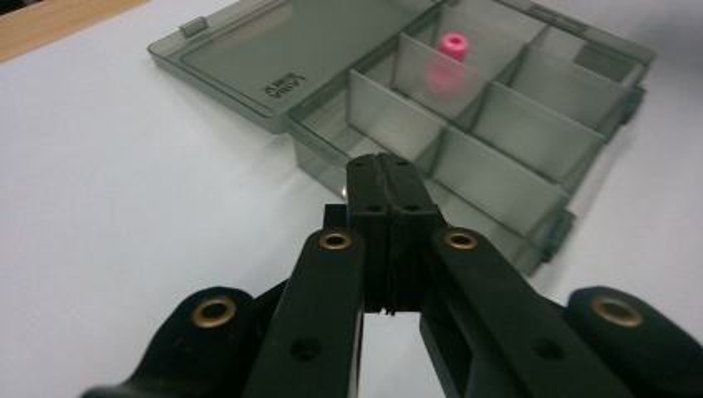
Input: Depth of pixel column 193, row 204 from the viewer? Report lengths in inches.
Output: 7.7
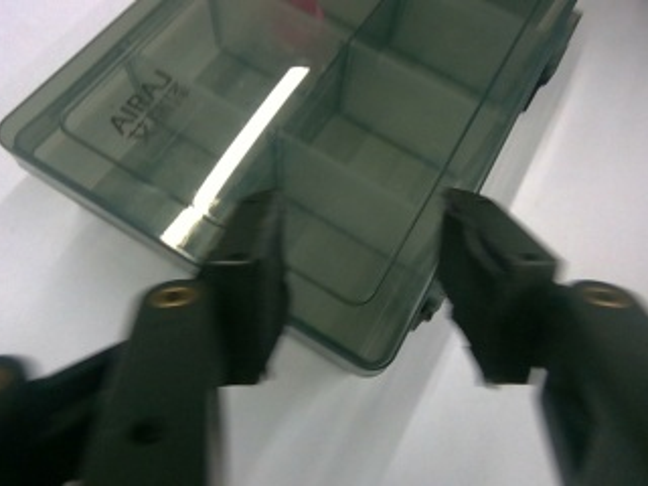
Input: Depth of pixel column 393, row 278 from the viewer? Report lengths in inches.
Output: 4.9
